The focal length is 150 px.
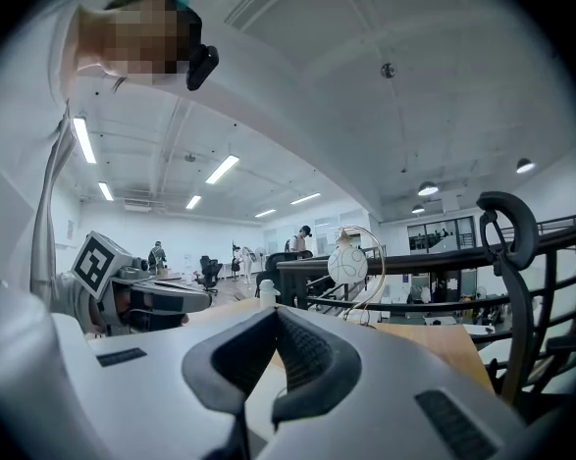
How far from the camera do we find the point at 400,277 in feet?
17.40

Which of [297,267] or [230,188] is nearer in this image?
[297,267]

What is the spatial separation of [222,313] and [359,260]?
771 millimetres

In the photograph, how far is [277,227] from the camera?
5.74m

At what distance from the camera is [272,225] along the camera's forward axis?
5.72 metres

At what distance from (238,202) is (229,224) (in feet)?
3.15

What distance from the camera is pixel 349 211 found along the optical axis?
193.56 inches

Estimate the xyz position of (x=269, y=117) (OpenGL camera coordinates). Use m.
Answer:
(-0.145, 0.941, -1.060)

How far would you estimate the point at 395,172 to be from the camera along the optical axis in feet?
12.05

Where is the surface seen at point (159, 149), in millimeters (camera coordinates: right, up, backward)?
(-2818, 1821, -2397)

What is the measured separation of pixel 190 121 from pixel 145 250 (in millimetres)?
4375

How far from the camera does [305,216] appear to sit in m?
5.64

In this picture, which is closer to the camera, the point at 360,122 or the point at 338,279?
the point at 338,279

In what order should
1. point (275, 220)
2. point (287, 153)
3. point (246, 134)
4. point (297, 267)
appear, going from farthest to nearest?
point (275, 220) → point (287, 153) → point (246, 134) → point (297, 267)

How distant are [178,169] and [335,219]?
5.15 m

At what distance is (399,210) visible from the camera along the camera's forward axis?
510.8 cm

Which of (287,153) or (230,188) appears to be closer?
(287,153)

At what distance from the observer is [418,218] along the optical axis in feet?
15.70

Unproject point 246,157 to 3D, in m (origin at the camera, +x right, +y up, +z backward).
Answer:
(-1.034, 1.859, -3.482)

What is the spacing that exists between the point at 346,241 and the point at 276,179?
4.58m

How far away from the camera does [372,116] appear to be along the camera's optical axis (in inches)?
84.82

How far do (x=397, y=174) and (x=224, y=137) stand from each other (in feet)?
15.48

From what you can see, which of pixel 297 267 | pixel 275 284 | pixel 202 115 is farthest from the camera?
pixel 202 115
